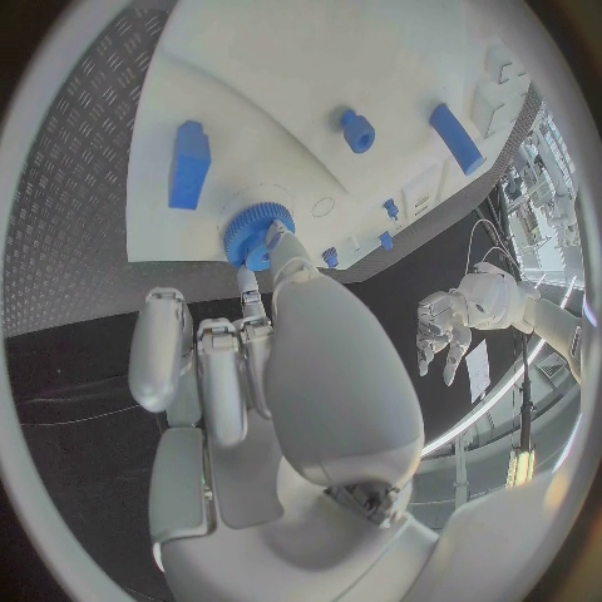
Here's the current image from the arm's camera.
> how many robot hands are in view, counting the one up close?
Two hands.
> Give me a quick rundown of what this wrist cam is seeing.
A grey robot hand is reaching up to a white board, with its fingertips at a toothed blue part. Other blue pieces are spread over the board, and a second robot hand is off to the right. There's a dark surface below and lab equipment in the background at the far right.
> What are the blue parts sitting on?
They're on the white board.
> What distance is pixel x=428, y=399 from the camera at?
80.7 centimetres
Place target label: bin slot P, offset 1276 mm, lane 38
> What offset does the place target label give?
The label gives an offset of 1276 mm.
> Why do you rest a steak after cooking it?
Resting lets the juices settle back into the meat so fewer run out when you cut it.
